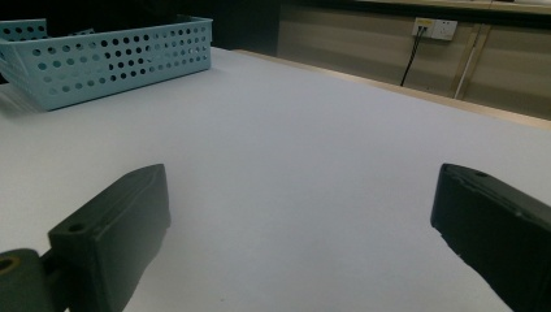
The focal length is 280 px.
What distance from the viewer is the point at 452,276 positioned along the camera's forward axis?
17.3 cm

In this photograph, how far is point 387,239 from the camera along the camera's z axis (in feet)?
0.643

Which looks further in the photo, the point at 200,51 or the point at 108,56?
the point at 200,51

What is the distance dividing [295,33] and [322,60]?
0.239 m

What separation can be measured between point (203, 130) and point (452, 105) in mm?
380

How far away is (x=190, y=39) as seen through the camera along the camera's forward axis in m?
0.464

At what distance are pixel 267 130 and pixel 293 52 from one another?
1585 millimetres

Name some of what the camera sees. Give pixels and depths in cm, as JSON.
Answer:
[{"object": "perforated basket", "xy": [111, 59], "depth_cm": 37.9}]

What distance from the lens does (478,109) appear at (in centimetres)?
42.7

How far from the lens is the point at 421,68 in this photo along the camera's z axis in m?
1.381

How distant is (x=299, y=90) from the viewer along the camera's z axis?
1.424 feet

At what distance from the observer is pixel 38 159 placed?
0.877ft

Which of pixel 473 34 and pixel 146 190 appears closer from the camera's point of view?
pixel 146 190

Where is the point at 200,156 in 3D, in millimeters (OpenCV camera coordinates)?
(-72, 1, 277)

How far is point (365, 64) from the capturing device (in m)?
1.537

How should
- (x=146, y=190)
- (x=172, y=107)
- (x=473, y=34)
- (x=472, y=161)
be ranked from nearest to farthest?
1. (x=146, y=190)
2. (x=472, y=161)
3. (x=172, y=107)
4. (x=473, y=34)

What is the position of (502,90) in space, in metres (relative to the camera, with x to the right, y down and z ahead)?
(1.002, -0.288, 1.235)

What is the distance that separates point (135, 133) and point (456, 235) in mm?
314
